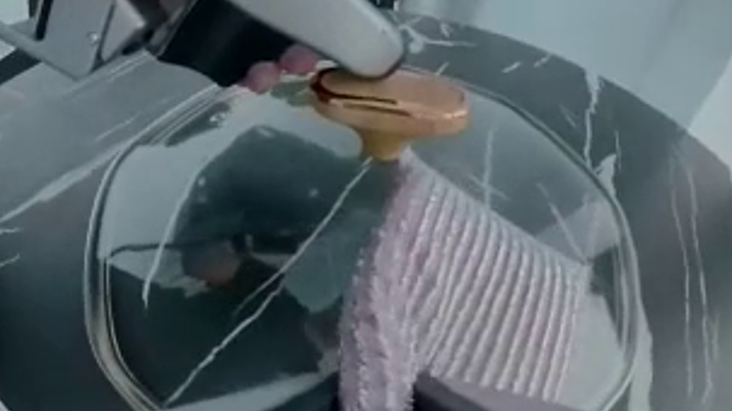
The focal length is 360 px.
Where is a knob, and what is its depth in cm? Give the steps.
Location: (404, 110)
Edges: (321, 113), (466, 118)
Size in pixels = sqrt((466 - 321)^2 + (118 - 113)^2) = 145 px
Actual size ≈ 6.4 cm
Depth = focal length * actual size / size in pixels = 360 * 6.4 / 145 = 15.9 cm
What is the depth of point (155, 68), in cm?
28.1
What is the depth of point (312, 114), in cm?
25.8
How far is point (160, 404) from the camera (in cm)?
11.3
